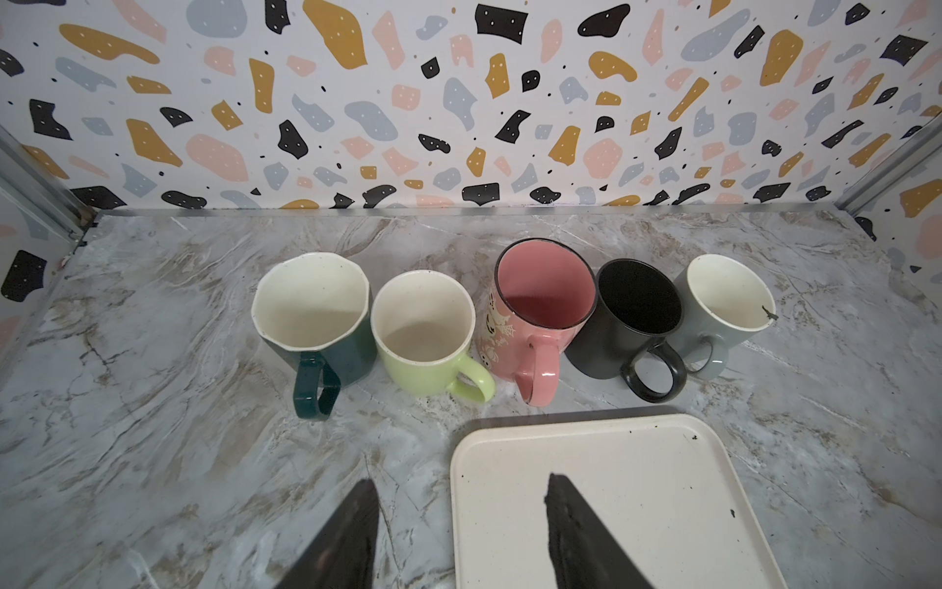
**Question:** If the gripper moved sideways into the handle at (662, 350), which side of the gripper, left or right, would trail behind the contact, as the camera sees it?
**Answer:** Left.

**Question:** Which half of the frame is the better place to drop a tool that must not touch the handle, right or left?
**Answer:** Left.

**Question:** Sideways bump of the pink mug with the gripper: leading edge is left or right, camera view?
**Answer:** Right.

